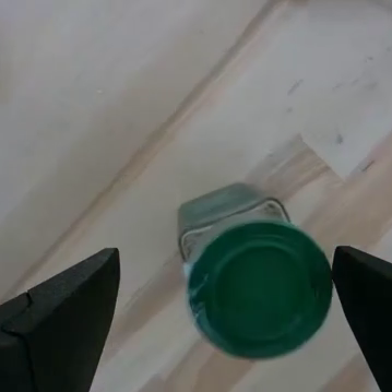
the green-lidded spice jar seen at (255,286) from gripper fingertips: 1 centimetre
